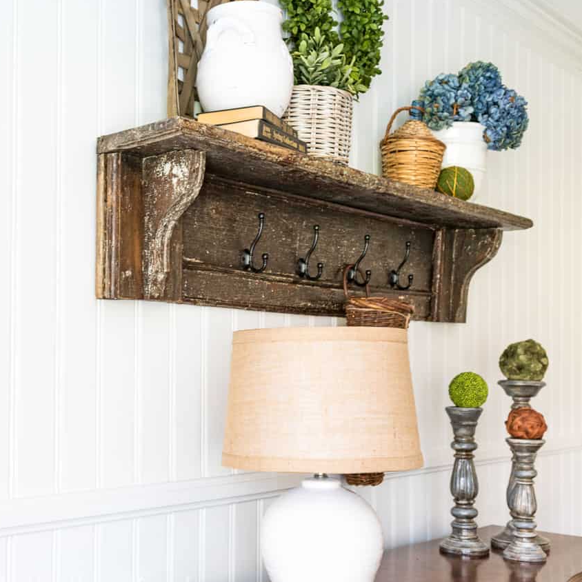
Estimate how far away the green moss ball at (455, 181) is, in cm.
227.7
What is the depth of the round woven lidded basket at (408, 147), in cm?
218.2
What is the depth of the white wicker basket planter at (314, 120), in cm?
186.5
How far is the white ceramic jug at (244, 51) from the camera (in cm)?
171.5
